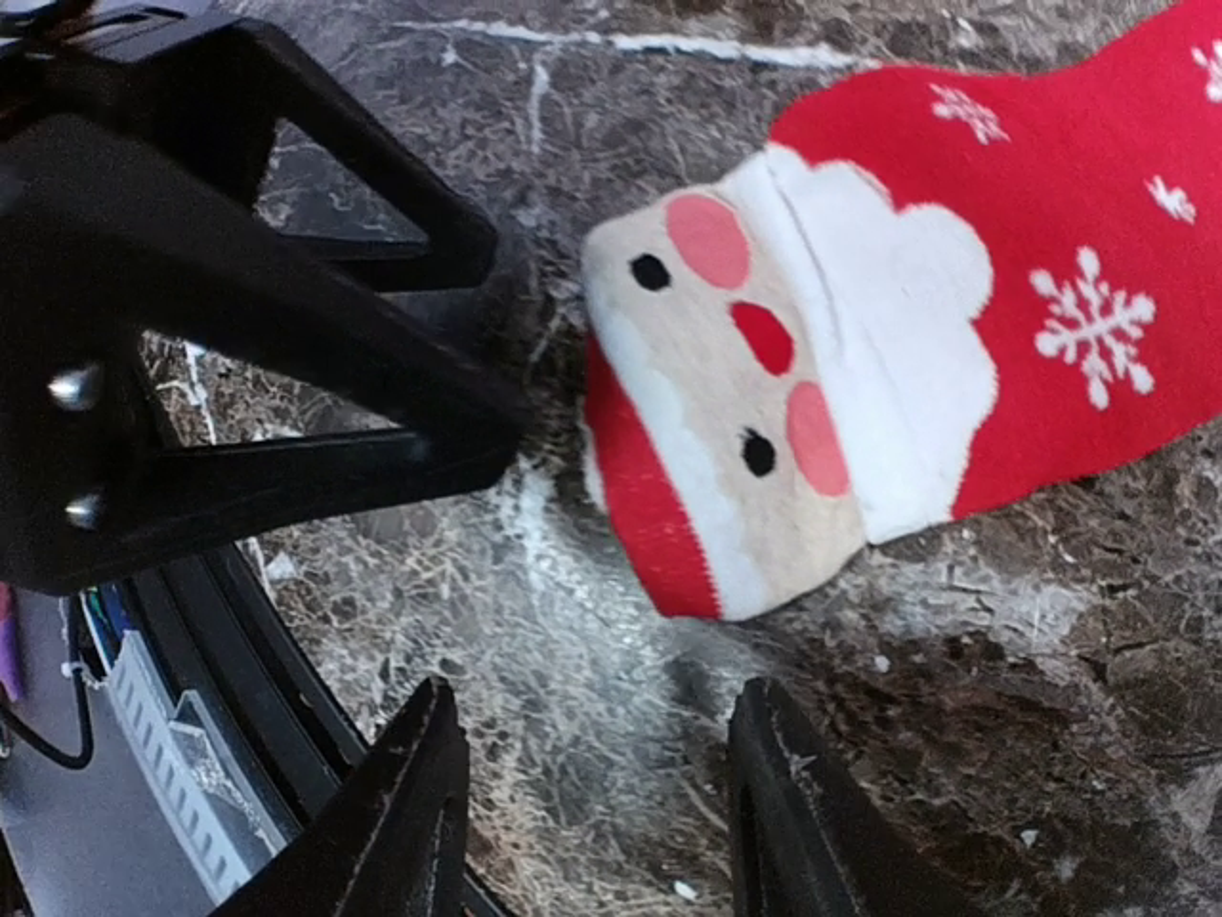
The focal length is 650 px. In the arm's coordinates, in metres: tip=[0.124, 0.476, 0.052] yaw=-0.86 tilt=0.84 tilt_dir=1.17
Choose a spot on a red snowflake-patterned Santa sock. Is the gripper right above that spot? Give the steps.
Red snowflake-patterned Santa sock: at (940, 310)
Spot straight below the gripper: (711, 641)
Error right in the image ≈ 0.046 m
Error up in the image ≈ 0.055 m
Image right, in the arm's axes = (cos(yaw), sin(yaw)) = (cos(-0.86), sin(-0.86)) = (0.652, -0.758)
Image up, in the arm's axes = (-sin(yaw), cos(yaw)) = (0.758, 0.652)
Move = error right × image right + error up × image up = 0.046 × (0.652, -0.758) + 0.055 × (0.758, 0.652) = (0.072, 0.001) m
Goal = tip + move = (0.124, 0.476) + (0.072, 0.001) = (0.196, 0.477) m
Length of the move = √(0.072² + 0.001²) = 0.072 m
Lined up (within 0.02 m)? 0.072 ≥ 0.02, so no
